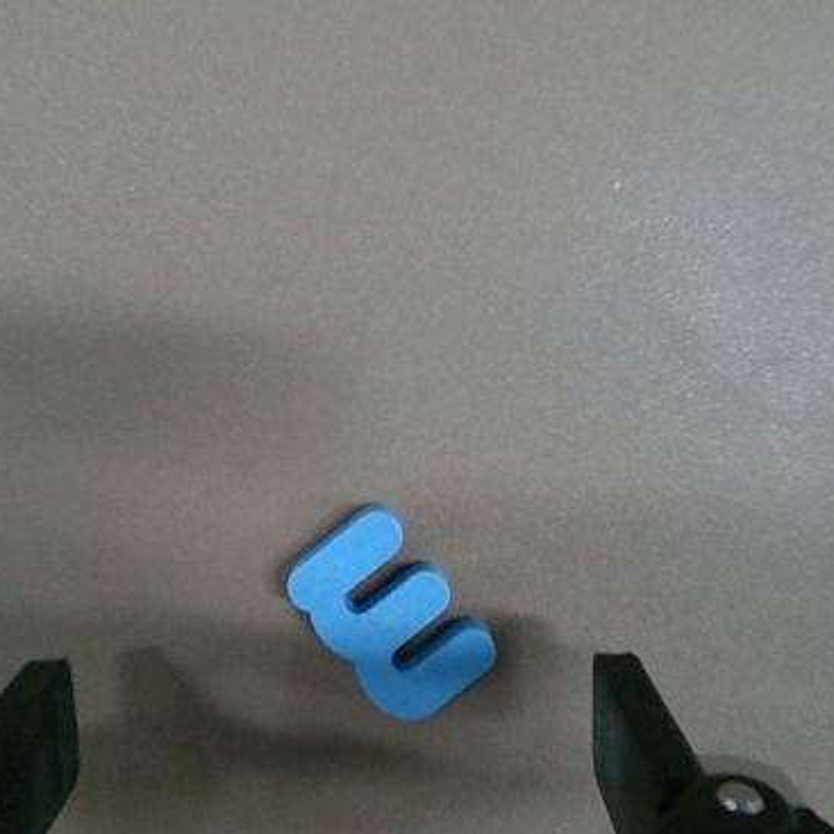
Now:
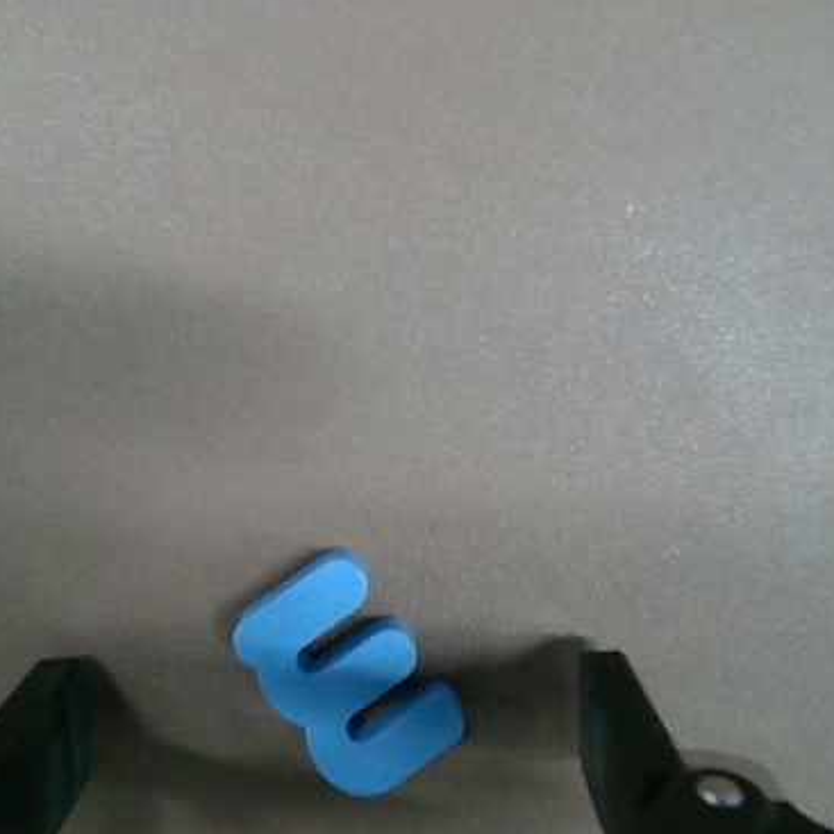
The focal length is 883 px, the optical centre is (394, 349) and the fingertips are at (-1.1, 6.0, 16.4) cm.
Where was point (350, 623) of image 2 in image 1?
[390, 569]
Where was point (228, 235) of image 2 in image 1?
[260, 231]
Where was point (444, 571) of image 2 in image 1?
[470, 518]
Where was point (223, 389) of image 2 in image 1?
[265, 369]
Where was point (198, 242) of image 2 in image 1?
[235, 239]
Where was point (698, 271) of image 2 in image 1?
[682, 237]
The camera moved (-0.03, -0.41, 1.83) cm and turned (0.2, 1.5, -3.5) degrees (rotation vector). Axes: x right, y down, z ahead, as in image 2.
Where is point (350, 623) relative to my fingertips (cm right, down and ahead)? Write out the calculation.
In image 1: (390, 569)
Lens distortion: small
Corrected for the turn = (390, 569) rotated by (-0.2, -1.5, 3.5) degrees = (353, 571)
Disparity in y = 571 − 623 = -52 px
Pixels from centre = 571 − 349 = 222 px
Depth = (focal length × move down − pixels from centre × move ahead) / disparity = (883 × (-0.41) − 222 × 1.83) / (-52) = (-362.03 − 406.26) / (-52) = -768.29 / (-52) = 14.8 cm
Right of the camera = (x − centre x) × depth / focal length = (350 − 394) × 14.8 / 883 = -0.7 cm
Down from the camera = (y − centre y) × depth / focal length = (623 − 349) × 14.8 / 883 = 4.6 cm
From the fingertips = (right, down, depth) − fingertips = (-0.7, 4.6, 14.8) − (-1.1, 6.0, 16.4) = (0.4, -1.4, -1.6) cm
Between the fingers? maybe
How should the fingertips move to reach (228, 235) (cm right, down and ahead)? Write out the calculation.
In image 1: (260, 231)
Lens distortion: small
Corrected for the turn = (260, 231) rotated by (-0.2, -1.5, 3.5) degrees = (244, 225)
Disparity in x = 244 − 228 = 16 px
Pixels from centre = 244 − 394 = -150 px
Depth = (focal length × move right − pixels from centre × move ahead) / disparity = (883 × (-0.03) − (-150) × 1.83) / 16 = (-26.49 − (-274.5)) / 16 = 248.01 / 16 = 15.5 cm
Right of the camera = (x − centre x) × depth / focal length = (228 − 394) × 15.5 / 883 = -2.9 cm
Down from the camera = (y − centre y) × depth / focal length = (235 − 349) × 15.5 / 883 = -2.0 cm
From the fingertips = (right, down, depth) − fingertips = (-2.9, -2.0, 15.5) − (-1.1, 6.0, 16.4) = (-1.8, -8.0, -0.9) cm
Between the fingers? no
